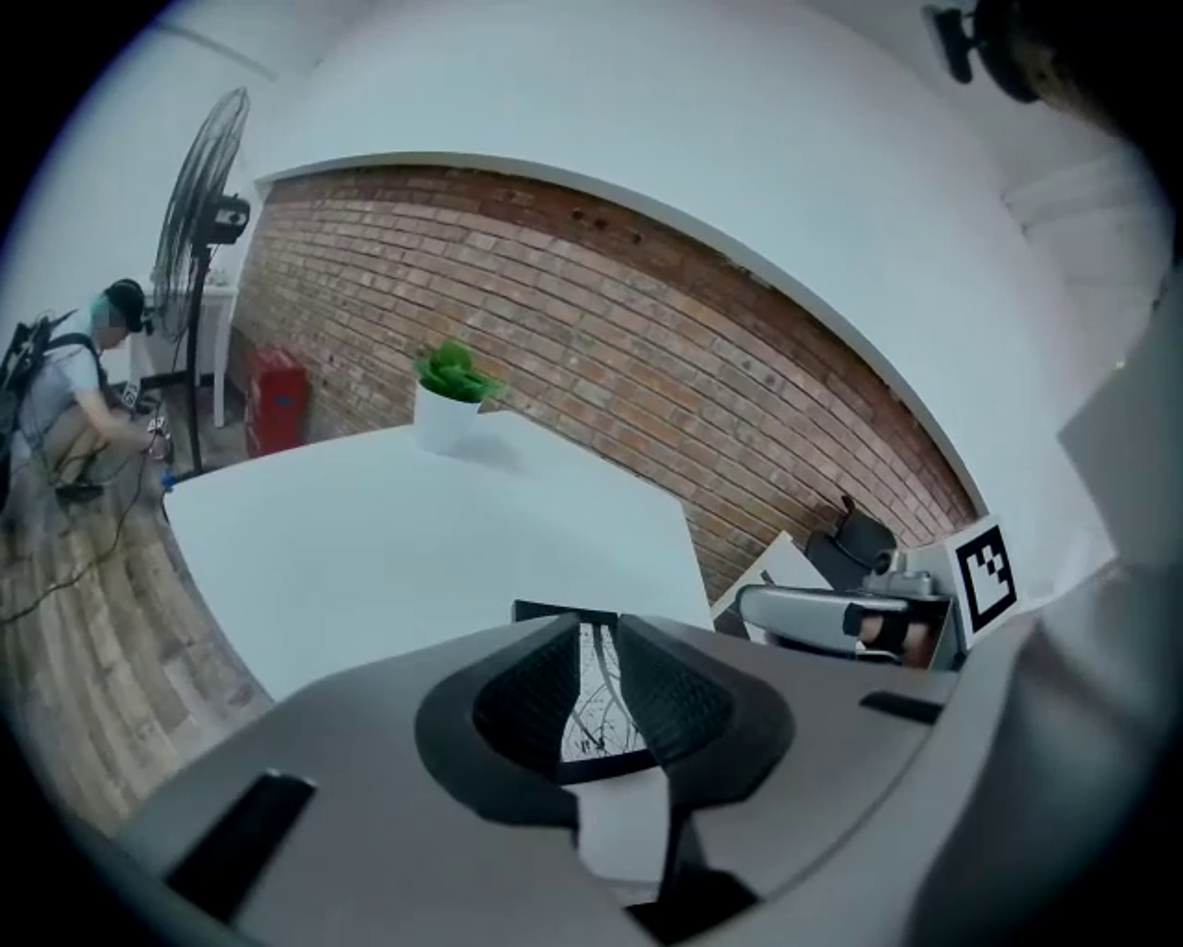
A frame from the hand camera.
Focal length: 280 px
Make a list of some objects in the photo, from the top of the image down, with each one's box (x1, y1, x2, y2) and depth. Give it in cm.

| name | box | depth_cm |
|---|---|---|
| potted green plant | [414, 340, 503, 453] | 38.3 |
| white side table | [712, 533, 832, 642] | 63.1 |

